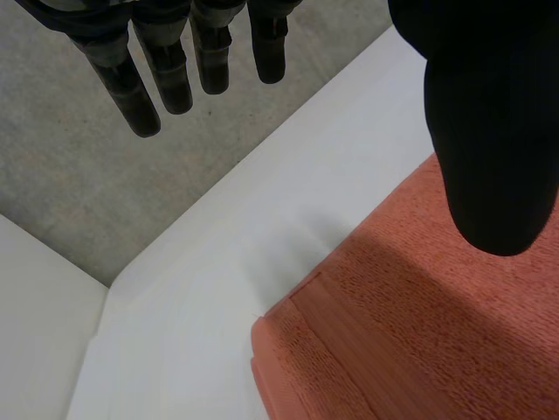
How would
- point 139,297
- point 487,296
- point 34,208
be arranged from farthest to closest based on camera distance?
point 34,208, point 139,297, point 487,296

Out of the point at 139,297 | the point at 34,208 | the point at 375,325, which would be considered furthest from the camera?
the point at 34,208

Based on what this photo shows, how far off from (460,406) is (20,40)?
65.2cm

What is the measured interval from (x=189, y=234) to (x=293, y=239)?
0.828 feet

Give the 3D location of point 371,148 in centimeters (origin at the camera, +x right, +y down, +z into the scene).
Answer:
(9.4, -6.7, 35.3)

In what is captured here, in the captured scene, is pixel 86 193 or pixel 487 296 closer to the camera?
pixel 487 296

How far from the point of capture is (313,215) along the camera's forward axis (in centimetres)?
33.2

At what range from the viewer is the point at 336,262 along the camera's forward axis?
0.260 meters

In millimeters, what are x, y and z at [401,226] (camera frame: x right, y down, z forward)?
(86, 9, 243)

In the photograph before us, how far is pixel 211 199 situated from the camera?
0.581m

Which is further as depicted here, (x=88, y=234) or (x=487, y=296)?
(x=88, y=234)

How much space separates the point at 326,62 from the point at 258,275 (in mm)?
468

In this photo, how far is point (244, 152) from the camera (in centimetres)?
63.7

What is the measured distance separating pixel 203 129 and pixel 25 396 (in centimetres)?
43.8

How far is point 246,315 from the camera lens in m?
0.289

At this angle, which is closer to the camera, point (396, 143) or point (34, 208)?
point (396, 143)

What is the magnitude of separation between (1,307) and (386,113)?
0.510 m

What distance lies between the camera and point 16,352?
379mm

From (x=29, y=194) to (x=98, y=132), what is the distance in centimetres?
15.1

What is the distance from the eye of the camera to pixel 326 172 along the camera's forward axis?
0.377 metres

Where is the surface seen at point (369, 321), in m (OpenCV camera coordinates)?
(0.054, 0.065, 0.204)

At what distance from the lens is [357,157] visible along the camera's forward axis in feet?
1.170

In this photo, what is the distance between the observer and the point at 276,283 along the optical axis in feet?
0.962
